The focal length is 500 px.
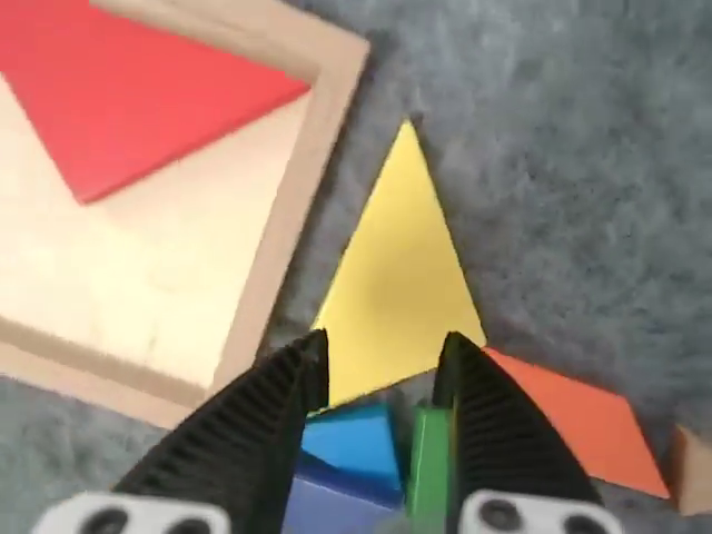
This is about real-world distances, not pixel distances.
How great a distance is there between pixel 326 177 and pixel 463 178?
0.039m

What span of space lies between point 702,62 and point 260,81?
11.9cm

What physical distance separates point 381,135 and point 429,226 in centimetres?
2.9

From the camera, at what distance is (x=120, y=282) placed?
15.1 cm

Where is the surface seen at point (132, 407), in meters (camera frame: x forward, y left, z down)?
(0.150, 0.064, 0.043)

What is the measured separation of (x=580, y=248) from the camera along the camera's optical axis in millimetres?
149

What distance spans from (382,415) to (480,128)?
3.49 inches

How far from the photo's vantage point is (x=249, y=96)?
0.132 meters

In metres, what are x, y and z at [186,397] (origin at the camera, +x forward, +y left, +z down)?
(0.151, 0.049, 0.041)

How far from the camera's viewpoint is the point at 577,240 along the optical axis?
0.488 feet

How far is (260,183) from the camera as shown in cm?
14.5

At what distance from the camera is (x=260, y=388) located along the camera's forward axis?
0.102 meters

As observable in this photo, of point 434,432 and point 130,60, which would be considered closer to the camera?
point 130,60

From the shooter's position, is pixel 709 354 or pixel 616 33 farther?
pixel 709 354

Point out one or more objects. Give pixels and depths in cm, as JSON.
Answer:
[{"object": "red triangle", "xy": [121, 96], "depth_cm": 13.2}, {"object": "yellow triangle", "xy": [394, 278], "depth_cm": 14.7}, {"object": "tray", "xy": [299, 201], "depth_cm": 13.9}]

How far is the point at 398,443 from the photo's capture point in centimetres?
16.4

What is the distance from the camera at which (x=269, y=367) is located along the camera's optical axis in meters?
0.108
